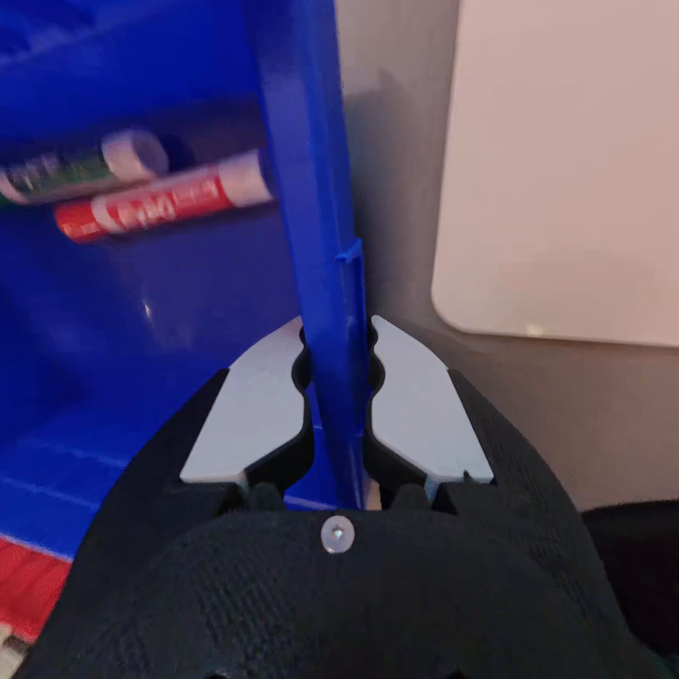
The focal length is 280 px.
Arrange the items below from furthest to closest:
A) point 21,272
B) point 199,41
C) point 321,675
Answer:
point 21,272
point 199,41
point 321,675

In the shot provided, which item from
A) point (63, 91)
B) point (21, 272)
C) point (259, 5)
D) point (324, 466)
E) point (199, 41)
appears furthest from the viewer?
point (21, 272)

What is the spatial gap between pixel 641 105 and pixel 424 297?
8.7 cm

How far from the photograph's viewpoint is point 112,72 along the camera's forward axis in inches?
3.80

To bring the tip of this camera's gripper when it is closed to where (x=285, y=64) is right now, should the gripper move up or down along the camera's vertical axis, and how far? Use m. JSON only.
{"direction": "up", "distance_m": 0.055}

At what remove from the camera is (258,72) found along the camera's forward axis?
6.8cm

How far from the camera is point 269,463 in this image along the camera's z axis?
0.217ft

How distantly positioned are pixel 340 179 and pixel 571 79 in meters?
0.077

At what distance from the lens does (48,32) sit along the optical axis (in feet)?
0.258

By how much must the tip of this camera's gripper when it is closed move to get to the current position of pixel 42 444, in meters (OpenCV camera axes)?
(-0.218, 0.086, 0.065)

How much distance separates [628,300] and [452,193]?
8.1 centimetres

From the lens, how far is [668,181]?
3.64 inches

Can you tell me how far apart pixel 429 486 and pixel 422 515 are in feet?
0.037

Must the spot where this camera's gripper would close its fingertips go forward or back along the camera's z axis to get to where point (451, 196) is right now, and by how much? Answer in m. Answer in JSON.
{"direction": "back", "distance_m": 0.034}

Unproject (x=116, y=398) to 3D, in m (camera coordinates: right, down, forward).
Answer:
(-0.183, 0.048, 0.234)

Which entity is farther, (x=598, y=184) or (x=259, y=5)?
(x=598, y=184)

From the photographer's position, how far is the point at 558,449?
0.158 metres

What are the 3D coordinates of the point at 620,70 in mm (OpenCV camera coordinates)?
(82, -79, 83)

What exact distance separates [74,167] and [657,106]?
0.215 meters

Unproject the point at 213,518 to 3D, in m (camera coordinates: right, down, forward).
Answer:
(-0.023, 0.033, 0.052)

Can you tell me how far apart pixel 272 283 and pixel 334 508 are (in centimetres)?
12.2

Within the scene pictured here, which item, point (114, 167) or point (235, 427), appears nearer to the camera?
point (235, 427)

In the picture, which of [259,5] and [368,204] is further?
[368,204]

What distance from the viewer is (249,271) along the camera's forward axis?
147 millimetres

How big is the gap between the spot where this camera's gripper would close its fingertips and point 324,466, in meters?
0.089

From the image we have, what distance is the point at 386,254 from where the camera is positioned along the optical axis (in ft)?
0.422

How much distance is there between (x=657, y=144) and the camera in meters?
0.089
